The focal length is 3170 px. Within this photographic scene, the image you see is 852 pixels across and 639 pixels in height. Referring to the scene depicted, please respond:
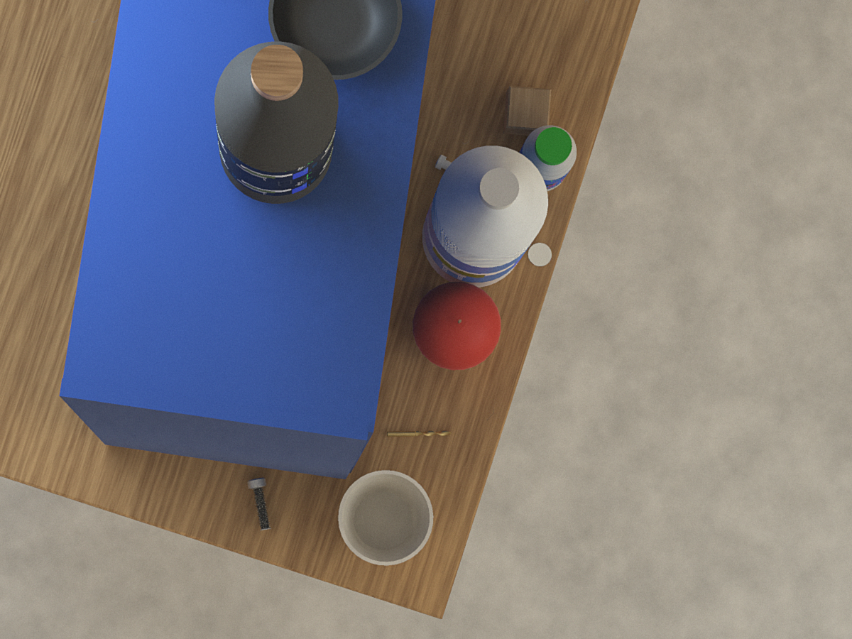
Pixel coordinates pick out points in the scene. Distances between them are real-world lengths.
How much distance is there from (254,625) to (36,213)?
95.3 centimetres

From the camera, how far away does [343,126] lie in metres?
2.126

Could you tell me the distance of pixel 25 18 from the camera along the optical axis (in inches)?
106.90

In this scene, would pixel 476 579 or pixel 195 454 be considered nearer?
pixel 195 454

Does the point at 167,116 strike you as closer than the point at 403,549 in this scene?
Yes

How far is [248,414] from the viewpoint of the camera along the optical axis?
210.4 centimetres

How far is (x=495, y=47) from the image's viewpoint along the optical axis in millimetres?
2733

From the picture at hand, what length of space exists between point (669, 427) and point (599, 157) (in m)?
0.317

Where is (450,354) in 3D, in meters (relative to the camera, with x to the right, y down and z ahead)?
(0.020, 0.029, 2.647)

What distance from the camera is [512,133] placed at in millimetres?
2722

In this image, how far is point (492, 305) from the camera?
8.727 feet

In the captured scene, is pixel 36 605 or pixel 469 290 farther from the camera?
pixel 36 605

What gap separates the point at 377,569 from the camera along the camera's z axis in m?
2.686

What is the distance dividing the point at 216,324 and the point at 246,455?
43.0 cm

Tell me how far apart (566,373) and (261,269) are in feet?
4.903

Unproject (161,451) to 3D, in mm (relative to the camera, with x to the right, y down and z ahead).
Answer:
(-222, 111, 2657)

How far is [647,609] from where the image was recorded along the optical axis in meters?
3.561
